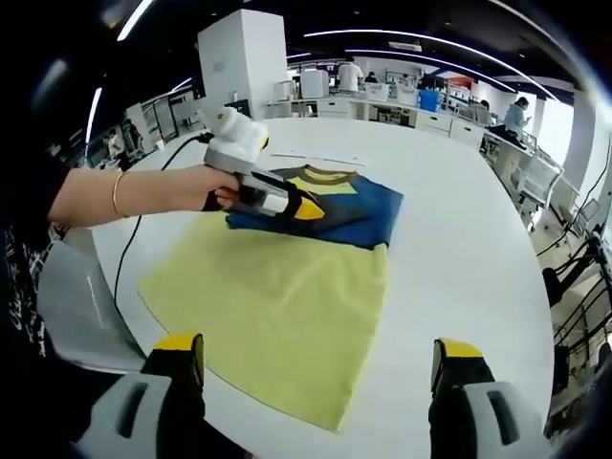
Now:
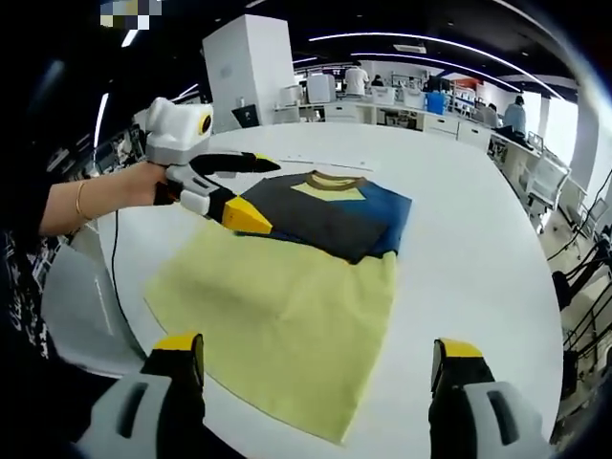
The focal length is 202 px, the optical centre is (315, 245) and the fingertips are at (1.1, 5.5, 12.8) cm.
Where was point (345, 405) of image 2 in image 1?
[340, 393]
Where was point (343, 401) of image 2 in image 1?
[338, 389]
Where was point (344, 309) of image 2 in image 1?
[338, 300]
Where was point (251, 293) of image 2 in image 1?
[247, 284]
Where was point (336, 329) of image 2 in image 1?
[330, 319]
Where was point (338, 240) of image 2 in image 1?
[329, 232]
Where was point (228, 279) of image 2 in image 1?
[223, 271]
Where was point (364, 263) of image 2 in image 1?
[356, 255]
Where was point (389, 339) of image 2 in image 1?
[382, 328]
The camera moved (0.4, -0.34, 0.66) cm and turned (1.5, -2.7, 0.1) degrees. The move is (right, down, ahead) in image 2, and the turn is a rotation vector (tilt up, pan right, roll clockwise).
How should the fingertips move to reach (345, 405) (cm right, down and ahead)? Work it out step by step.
Same point in image 1: (340, 393)
Lens distortion: too large to triangulate
Estimated depth ≈ 14.1 cm
Right of the camera ≈ 2.7 cm
Down from the camera ≈ 14.6 cm
Offset = (right, down, depth) − fingertips = (2.7, 14.6, 14.1) − (1.1, 5.5, 12.8) = (1.6, 9.1, 1.3) cm
Between the fingers? no
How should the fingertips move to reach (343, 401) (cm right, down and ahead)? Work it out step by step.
Same point in image 1: (338, 389)
Lens distortion: too large to triangulate
Estimated depth ≈ 14.4 cm
Right of the camera ≈ 2.6 cm
Down from the camera ≈ 14.3 cm
Offset = (right, down, depth) − fingertips = (2.6, 14.3, 14.4) − (1.1, 5.5, 12.8) = (1.5, 8.8, 1.6) cm
Between the fingers? no
